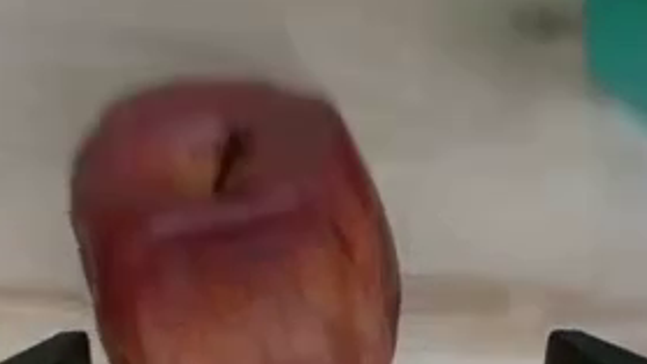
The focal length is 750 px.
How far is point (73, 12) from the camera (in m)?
0.149
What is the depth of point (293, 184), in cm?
12.4
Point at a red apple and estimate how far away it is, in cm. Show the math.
Position in the image: (237, 277)
Opposite edges: (98, 319), (393, 246)
Span in the image = sqrt((393 - 98)^2 + (319 - 246)^2) = 304 px
True span ≈ 5.2 cm
Distance from the camera = focal length * true span / span in the image = 750 * 5.2 / 304 = 12.8 cm
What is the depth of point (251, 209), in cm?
12.0
